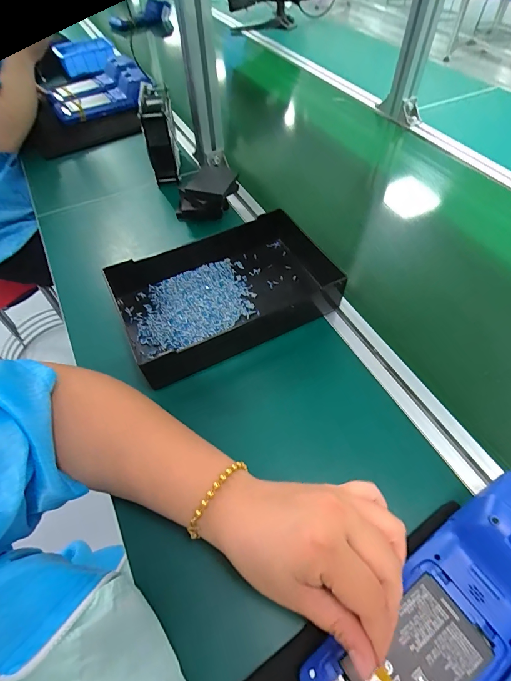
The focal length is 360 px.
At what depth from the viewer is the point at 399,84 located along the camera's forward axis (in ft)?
2.469

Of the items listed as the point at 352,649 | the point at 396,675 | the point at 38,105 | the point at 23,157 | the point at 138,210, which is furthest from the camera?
the point at 38,105

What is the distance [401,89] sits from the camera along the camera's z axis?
0.754 m

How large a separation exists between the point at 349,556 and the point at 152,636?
16.3cm

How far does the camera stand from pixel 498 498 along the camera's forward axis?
27.5 cm

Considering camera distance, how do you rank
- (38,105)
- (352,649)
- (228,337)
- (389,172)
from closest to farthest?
(352,649) → (228,337) → (38,105) → (389,172)

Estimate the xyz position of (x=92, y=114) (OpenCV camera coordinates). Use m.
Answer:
(-0.354, -0.489, 0.783)

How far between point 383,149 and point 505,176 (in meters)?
0.287

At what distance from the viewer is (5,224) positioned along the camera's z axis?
73.4 cm

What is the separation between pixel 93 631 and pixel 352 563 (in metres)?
0.164

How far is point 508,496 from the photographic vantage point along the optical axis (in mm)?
275

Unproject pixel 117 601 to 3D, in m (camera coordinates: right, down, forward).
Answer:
(-0.096, 0.181, 0.250)

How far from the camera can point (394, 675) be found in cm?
24.0

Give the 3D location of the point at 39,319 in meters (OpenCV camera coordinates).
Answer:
(-0.772, -0.075, 1.288)

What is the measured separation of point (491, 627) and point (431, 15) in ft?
2.982

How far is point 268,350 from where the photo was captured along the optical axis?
1.427ft

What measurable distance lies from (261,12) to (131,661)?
175.4 centimetres

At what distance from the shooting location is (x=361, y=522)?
0.233 meters

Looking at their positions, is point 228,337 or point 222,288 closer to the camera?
point 228,337

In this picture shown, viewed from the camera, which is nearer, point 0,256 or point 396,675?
point 396,675

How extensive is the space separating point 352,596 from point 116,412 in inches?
8.71

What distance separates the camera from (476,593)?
0.859 feet

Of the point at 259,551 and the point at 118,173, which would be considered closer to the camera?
the point at 259,551
